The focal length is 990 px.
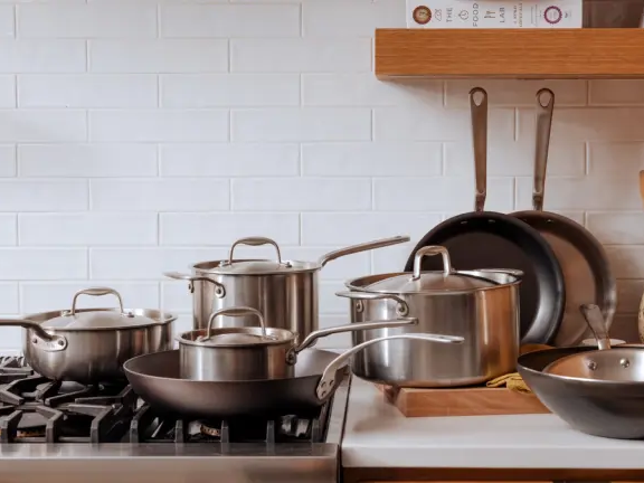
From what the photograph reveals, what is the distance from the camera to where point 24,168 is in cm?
225

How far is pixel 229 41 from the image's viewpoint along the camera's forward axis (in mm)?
2199

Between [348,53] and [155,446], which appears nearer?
[155,446]

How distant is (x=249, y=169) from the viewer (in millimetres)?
2223

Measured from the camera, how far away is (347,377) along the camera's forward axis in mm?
1954

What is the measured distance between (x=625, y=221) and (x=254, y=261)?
840 millimetres

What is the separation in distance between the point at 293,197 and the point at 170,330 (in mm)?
466

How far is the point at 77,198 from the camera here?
7.39 feet

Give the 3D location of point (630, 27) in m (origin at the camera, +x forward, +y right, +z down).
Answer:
(2.15, 0.68, -0.47)

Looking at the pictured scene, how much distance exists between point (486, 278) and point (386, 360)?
26 centimetres

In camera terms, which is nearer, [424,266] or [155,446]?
[155,446]

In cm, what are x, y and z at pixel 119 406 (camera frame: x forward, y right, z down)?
(168, -34, 28)

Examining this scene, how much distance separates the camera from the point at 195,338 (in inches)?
65.4

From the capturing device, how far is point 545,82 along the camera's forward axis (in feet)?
7.16

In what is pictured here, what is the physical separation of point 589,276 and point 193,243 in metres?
0.89

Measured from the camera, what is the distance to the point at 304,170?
2.22 m

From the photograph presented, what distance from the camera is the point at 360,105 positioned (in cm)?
220

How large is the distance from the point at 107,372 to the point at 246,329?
0.29m

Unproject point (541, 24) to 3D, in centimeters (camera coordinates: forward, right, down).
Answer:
(195, 44, -43)

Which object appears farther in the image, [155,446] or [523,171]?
[523,171]

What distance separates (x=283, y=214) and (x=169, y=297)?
0.33 metres
